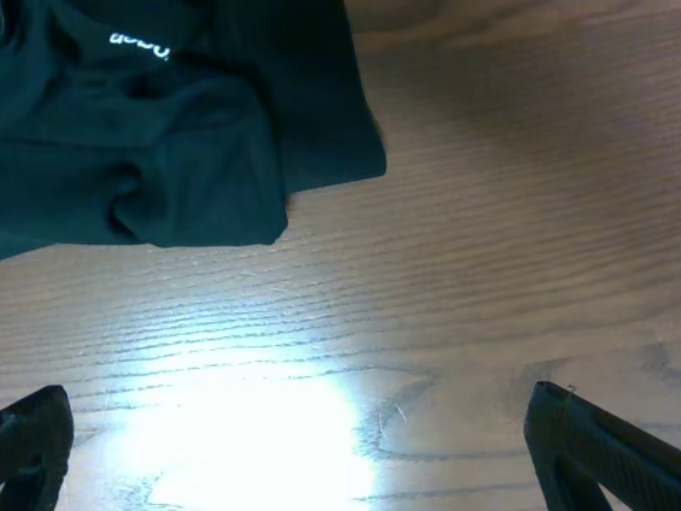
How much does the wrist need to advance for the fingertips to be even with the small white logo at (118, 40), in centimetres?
About 17.8 centimetres.
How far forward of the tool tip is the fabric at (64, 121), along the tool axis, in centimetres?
About 16.9 centimetres.
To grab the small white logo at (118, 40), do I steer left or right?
Left.
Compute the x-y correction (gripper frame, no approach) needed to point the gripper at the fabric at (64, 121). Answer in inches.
Left 4.7 inches, up 1.4 inches.
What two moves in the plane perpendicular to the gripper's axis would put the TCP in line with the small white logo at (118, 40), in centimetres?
Left 8.9 centimetres, up 7.3 centimetres.
